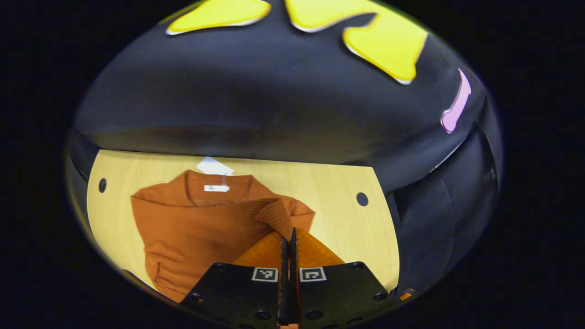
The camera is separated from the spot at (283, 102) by 16.1 cm.
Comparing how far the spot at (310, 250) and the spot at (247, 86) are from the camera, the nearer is the spot at (310, 250).
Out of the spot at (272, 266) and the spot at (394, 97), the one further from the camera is the spot at (394, 97).
